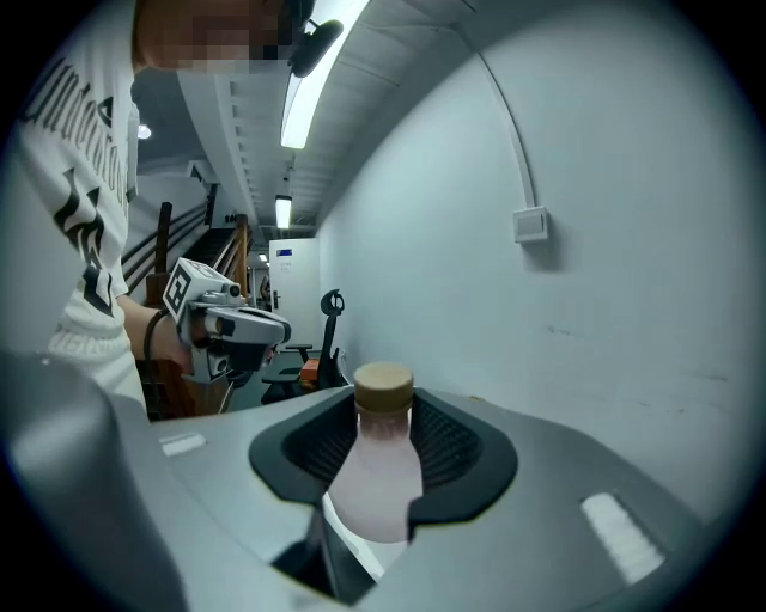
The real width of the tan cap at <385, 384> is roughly 3cm.
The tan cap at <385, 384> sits 9cm from the camera.
